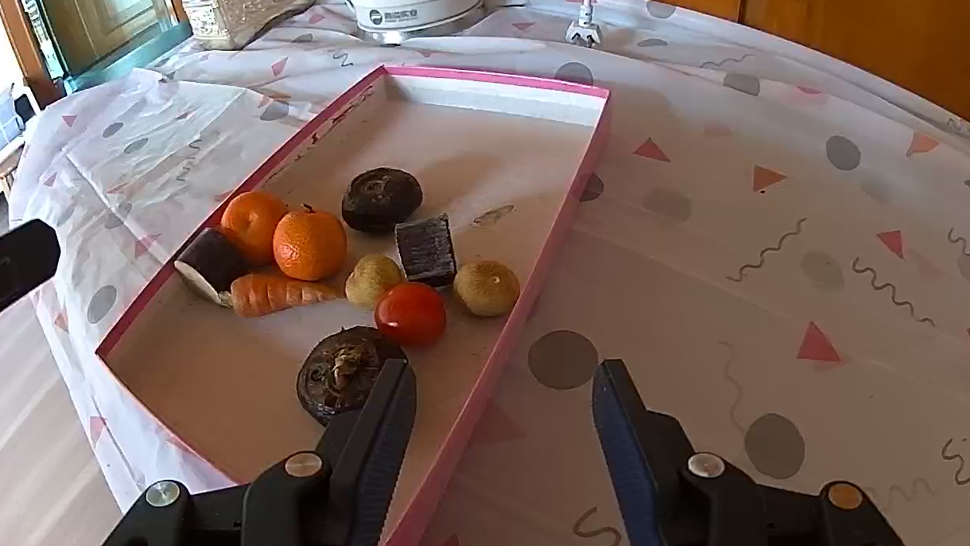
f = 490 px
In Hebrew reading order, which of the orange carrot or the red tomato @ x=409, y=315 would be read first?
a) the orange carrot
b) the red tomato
b)
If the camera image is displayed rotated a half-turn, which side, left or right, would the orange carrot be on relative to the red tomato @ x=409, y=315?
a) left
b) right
b)
